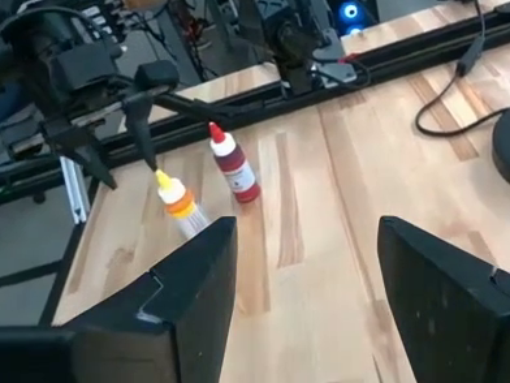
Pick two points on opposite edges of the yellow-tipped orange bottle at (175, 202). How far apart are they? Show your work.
Physical span ≈ 3.5 cm
Endpoints: (165, 210), (191, 192)
Apparent span = sqrt((191 - 165)^2 + (210 - 192)^2) = 32 px
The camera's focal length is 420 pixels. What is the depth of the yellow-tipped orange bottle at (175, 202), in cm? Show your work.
Depth = focal length * physical span / apparent span = 420 * 3.5 / 32 = 45.9 cm
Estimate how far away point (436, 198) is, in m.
0.46
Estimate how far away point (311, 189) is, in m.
0.53
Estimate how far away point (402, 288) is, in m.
0.09
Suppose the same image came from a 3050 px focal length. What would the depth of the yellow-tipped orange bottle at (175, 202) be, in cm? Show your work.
Depth = focal length * physical span / apparent span = 3050 * 3.5 / 32 = 333.6 cm
